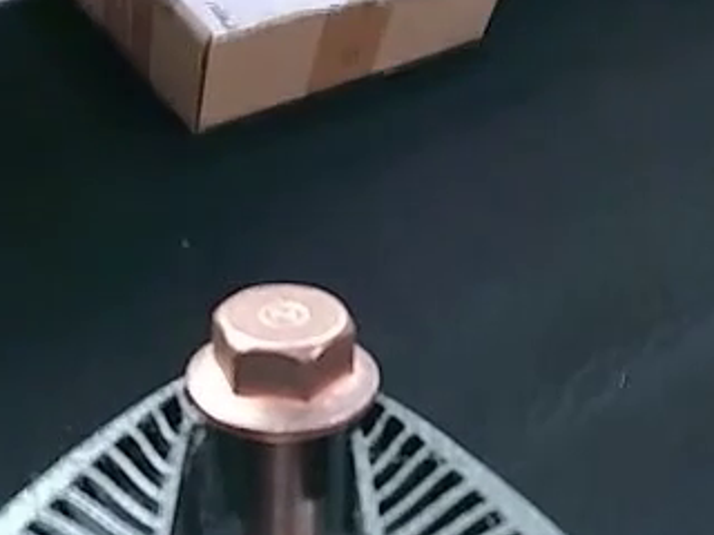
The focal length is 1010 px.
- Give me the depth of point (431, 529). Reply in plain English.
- The range from the camera to point (431, 529) is 0.100 m.
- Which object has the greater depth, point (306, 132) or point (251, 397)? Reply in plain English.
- Of point (306, 132) and point (251, 397), the one farther from the camera is point (306, 132).
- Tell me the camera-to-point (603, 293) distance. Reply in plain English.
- Looking through the camera, point (603, 293) is about 0.520 m away.
